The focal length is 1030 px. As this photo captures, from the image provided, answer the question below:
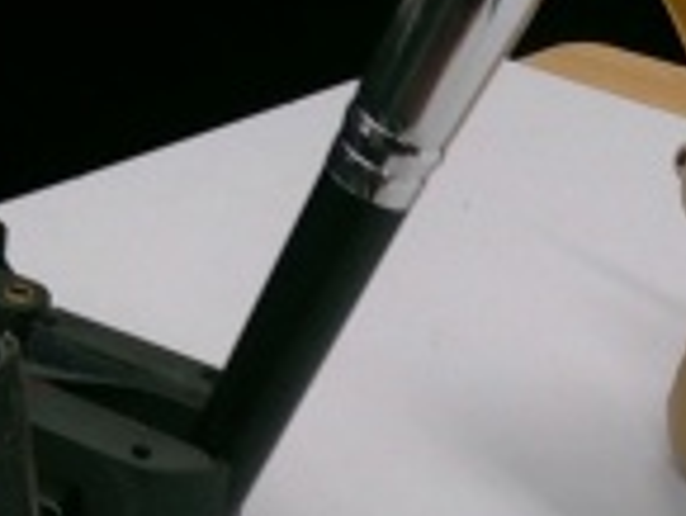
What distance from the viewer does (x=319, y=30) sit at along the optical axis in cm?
100.3

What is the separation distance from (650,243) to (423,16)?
30.7cm

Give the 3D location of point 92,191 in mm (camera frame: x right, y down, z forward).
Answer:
(-118, -31, 500)

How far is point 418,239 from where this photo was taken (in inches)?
16.73

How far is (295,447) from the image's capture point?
31.7 cm

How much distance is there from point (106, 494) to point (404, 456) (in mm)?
175

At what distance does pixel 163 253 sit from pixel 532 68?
0.833ft

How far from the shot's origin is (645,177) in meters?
0.45

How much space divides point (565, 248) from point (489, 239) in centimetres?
3.2

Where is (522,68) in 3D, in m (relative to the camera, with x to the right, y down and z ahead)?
(0.102, -0.105, 0.583)

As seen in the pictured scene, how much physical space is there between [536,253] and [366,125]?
294mm

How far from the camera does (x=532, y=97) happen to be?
0.54m

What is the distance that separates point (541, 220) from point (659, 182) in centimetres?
6.2

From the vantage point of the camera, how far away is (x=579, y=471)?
0.956 feet

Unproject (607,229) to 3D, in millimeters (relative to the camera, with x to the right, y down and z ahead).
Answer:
(108, -11, 413)

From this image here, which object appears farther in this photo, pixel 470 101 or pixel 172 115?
pixel 172 115

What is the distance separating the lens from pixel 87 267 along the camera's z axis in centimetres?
43.4

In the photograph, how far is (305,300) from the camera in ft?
0.43

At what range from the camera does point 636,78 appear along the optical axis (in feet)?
1.93
